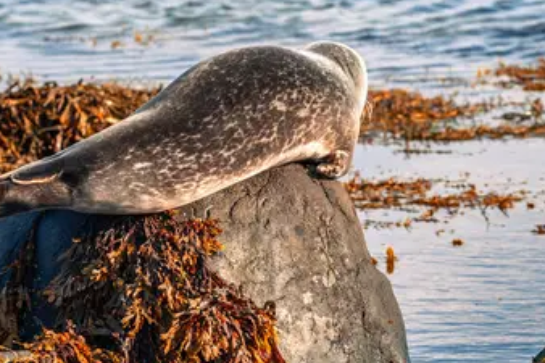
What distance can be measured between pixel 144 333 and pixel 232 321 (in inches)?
13.7

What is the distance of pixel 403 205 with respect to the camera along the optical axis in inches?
702

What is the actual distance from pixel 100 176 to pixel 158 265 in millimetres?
409

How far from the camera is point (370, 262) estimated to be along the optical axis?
1200cm

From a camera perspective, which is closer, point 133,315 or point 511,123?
point 133,315

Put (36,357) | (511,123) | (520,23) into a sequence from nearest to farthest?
(36,357) → (511,123) → (520,23)

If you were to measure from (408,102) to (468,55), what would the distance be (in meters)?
5.90

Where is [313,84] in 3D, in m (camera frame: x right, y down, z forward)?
(0.17, -0.41, 11.83)

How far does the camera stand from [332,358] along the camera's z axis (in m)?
11.3

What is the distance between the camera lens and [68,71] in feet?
91.8

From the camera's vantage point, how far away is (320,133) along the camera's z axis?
11.7 m

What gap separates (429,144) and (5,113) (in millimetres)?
3355

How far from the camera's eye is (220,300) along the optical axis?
35.4 feet

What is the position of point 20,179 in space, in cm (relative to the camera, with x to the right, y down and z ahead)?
(-97, -1, 1085)

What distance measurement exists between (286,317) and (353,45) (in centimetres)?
1996

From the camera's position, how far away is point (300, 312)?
11.3 metres

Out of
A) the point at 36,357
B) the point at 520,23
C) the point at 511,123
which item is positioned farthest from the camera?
the point at 520,23

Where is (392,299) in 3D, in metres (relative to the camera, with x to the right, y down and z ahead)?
(0.51, 0.50, 12.07)

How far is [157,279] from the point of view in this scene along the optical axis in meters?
10.8

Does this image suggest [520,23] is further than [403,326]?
Yes

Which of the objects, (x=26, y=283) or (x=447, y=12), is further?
(x=447, y=12)

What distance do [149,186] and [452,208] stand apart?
22.8 feet

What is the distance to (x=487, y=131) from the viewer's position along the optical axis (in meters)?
21.9
